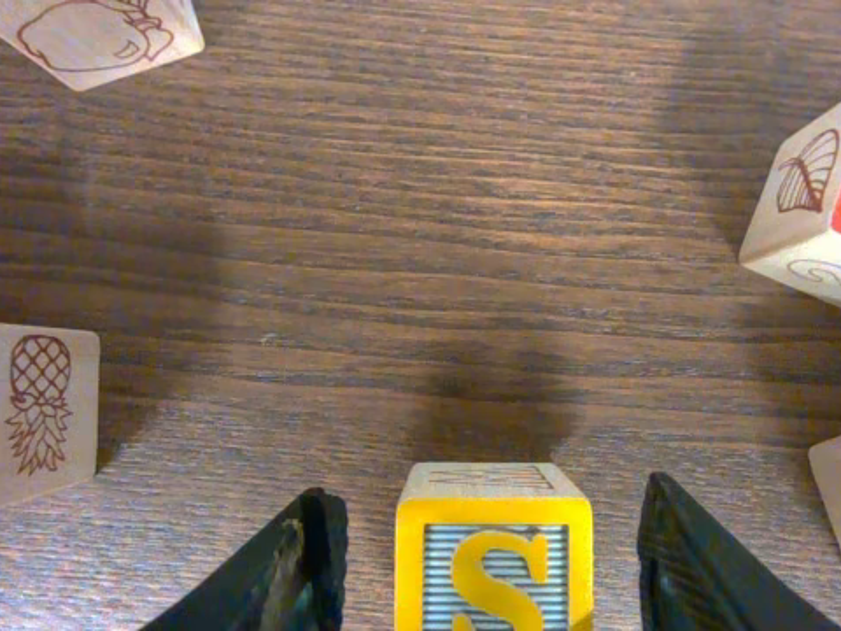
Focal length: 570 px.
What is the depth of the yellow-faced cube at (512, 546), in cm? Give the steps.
True span ~ 2.7 cm
Opposite edges: (396, 546), (591, 546)
Span in the image = 591 - 396 = 195 px
Distance = focal length * true span / span in the image = 570 * 2.7 / 195 = 7.9 cm
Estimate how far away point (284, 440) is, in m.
0.117
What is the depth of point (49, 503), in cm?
11.5
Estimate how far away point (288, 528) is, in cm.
7.8
